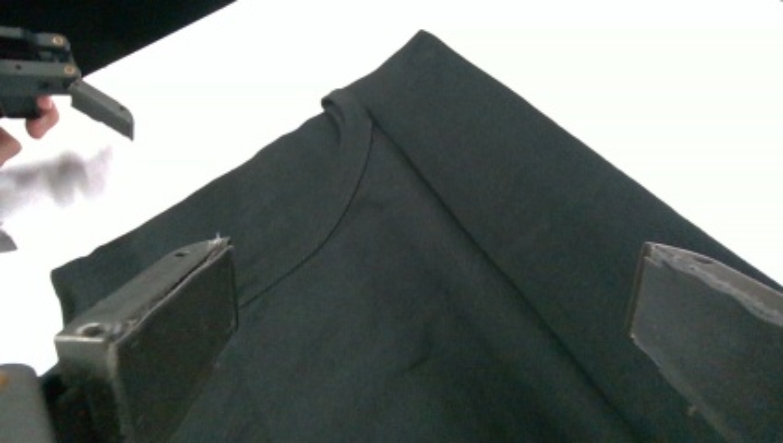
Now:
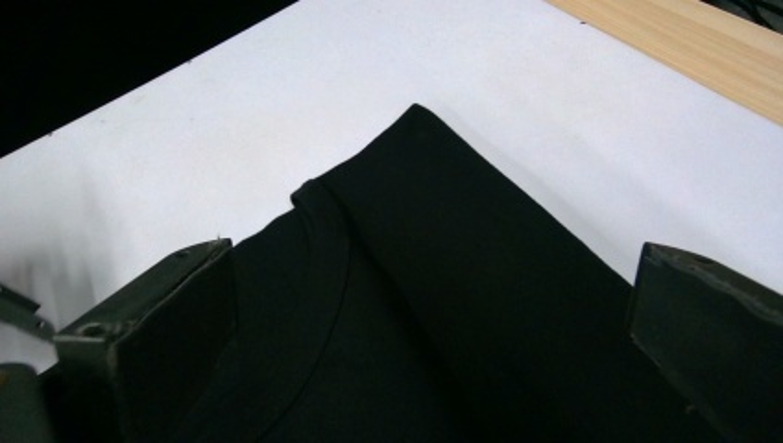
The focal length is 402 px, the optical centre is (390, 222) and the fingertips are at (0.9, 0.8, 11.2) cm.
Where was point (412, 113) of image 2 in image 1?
[419, 38]
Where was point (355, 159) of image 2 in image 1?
[375, 73]
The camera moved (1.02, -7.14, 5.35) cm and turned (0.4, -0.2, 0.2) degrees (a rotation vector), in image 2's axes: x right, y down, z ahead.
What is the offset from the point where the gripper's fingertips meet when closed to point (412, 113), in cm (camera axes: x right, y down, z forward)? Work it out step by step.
Same point in image 1: (419, 38)
Lens distortion: small
Without the rotation = (419, 38) rotated by (-0.4, 0.2, -0.2) degrees = (420, 41)
Parallax in y = 41 - 113 = -72 px
Pixels from centre = 41 - 222 = -181 px
Depth = (focal length * move down - pixels from centre * move ahead) / parallax = (402 * (-7.14) - (-181) * 5.35) / (-72) = (-2870.28 - (-968.35)) / (-72) = -1901.93 / (-72) = 26.4 cm
Right of the camera = (x - centre x) * depth / focal length = (412 - 390) * 26.4 / 402 = 1.4 cm
Down from the camera = (y - centre y) * depth / focal length = (113 - 222) * 26.4 / 402 = -7.2 cm
From the fingertips = (right, down, depth) - fingertips = (1.4, -7.2, 26.4) - (0.9, 0.8, 11.2) = (0.5, -8.0, 15.2) cm
Between the fingers? no
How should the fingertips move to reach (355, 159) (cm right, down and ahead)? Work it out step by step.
Same point in image 1: (375, 73)
Lens distortion: small
Without the rotation = (375, 73) rotated by (-0.4, 0.2, -0.2) degrees = (376, 76)
Parallax in y = 76 - 159 = -83 px
Pixels from centre = 76 - 222 = -146 px
Depth = (focal length * move down - pixels from centre * move ahead) / parallax = (402 * (-7.14) - (-146) * 5.35) / (-83) = (-2870.28 - (-781.1)) / (-83) = -2089.18 / (-83) = 25.2 cm
Right of the camera = (x - centre x) * depth / focal length = (355 - 390) * 25.2 / 402 = -2.2 cm
Down from the camera = (y - centre y) * depth / focal length = (159 - 222) * 25.2 / 402 = -3.9 cm
From the fingertips = (right, down, depth) - fingertips = (-2.2, -3.9, 25.2) - (0.9, 0.8, 11.2) = (-3.1, -4.7, 14.0) cm
Between the fingers? no
